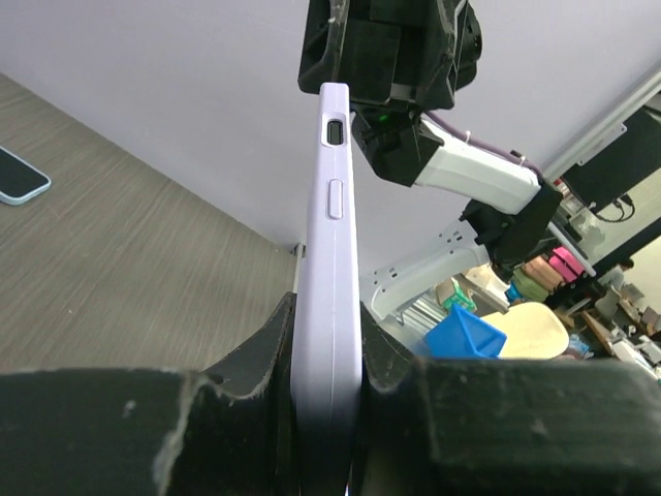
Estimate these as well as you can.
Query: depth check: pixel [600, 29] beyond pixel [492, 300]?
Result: no
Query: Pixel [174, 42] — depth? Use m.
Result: 0.696
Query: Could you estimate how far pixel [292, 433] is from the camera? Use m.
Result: 0.075
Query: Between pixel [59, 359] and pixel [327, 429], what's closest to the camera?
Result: pixel [327, 429]
